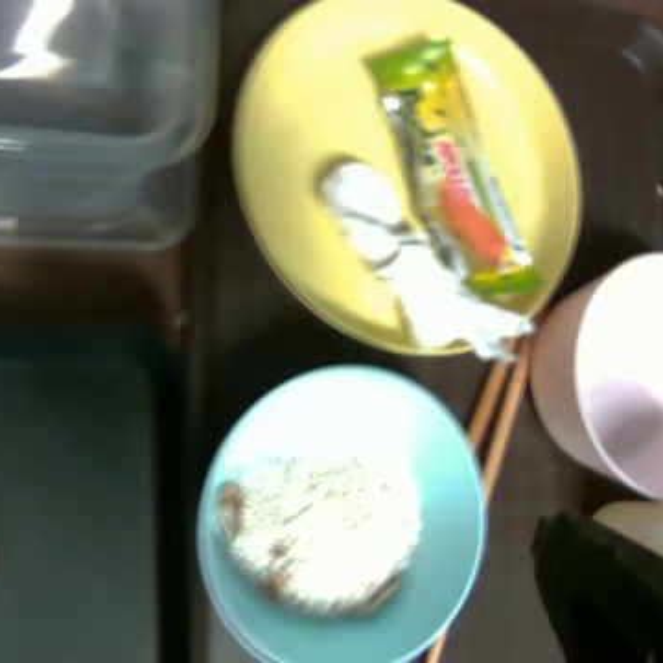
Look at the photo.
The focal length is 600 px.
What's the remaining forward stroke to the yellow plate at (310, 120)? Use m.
0.238 m
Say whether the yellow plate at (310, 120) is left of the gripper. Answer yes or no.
no
